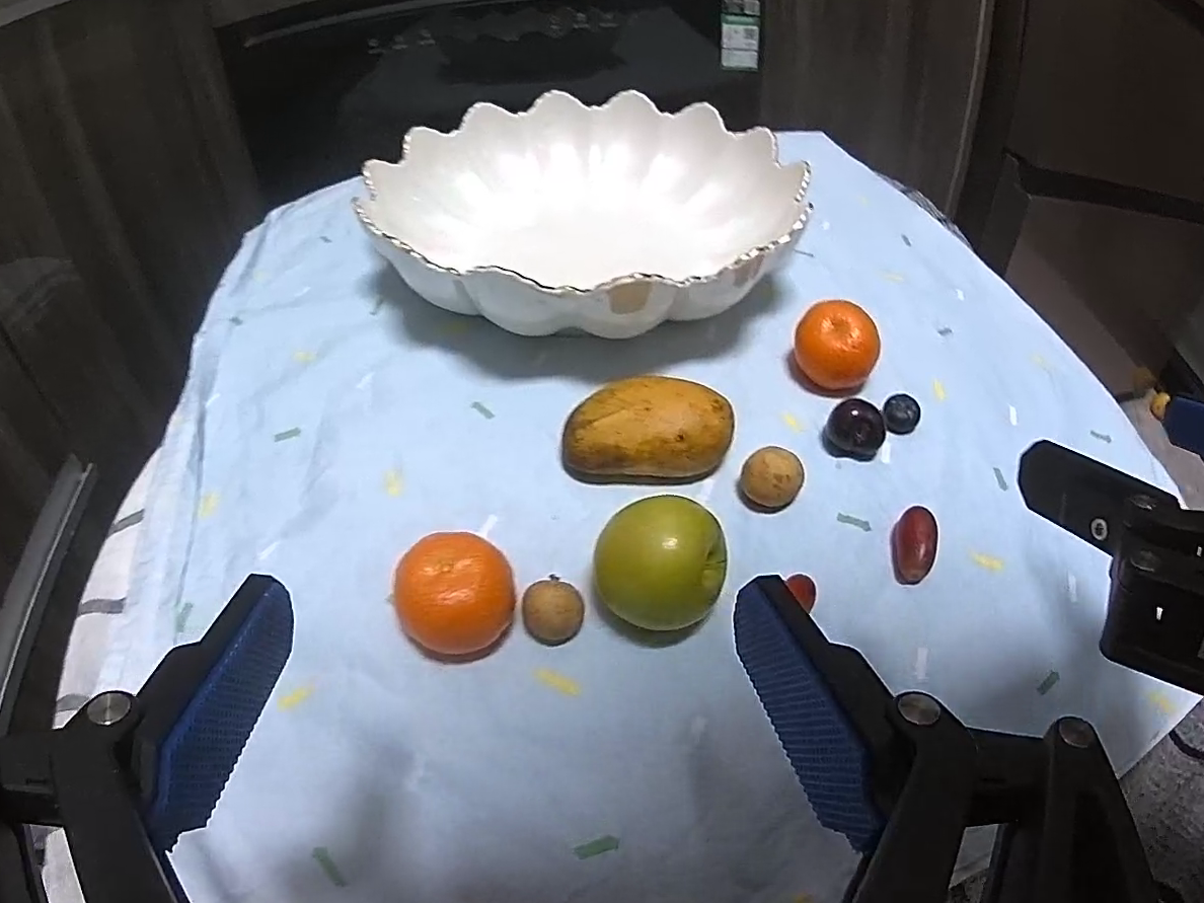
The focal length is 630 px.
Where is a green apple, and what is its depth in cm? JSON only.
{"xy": [660, 562], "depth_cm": 19.4}
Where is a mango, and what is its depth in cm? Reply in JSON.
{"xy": [648, 429], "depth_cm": 25.2}
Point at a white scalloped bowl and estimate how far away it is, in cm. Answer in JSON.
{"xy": [755, 265], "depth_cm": 27.8}
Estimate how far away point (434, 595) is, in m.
0.202
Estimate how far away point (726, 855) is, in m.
0.152
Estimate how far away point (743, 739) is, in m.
0.181
